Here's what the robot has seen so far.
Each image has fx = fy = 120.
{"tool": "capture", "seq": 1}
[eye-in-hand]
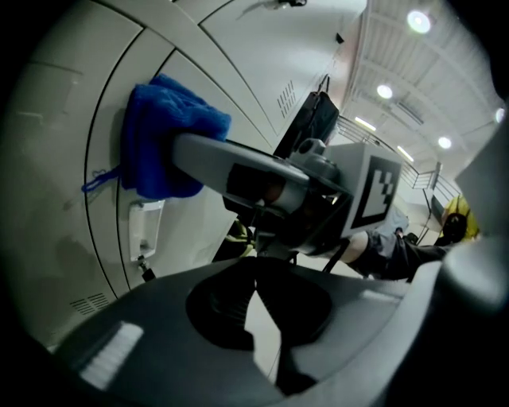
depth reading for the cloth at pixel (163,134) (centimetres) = 7.3
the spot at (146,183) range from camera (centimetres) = 7.8
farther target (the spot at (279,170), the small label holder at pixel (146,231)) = small label holder at pixel (146,231)
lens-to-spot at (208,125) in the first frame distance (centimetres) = 8.6
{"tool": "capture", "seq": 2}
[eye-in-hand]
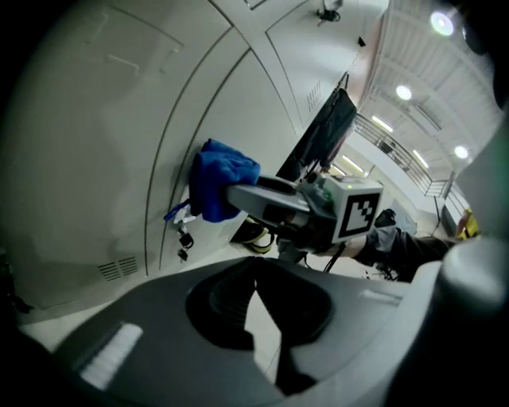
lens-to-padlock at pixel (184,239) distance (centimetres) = 19.2
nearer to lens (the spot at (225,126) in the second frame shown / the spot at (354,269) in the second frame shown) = spot at (225,126) in the second frame shown
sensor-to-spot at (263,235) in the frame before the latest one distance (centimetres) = 12.4
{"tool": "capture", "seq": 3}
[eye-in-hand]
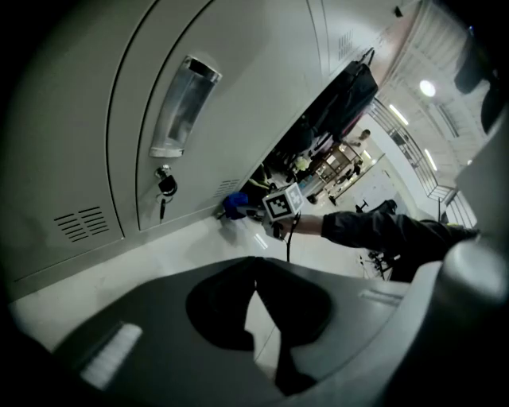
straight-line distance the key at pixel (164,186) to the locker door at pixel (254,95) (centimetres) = 16.9
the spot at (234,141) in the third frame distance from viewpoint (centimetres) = 19.0
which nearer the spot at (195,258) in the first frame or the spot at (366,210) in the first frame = spot at (366,210) in the first frame
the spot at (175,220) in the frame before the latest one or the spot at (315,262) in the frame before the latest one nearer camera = spot at (175,220) in the frame before the latest one
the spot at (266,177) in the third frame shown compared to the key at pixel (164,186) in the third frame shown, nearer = key at pixel (164,186) in the third frame shown
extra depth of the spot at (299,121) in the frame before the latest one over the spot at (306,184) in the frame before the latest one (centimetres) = 8.0
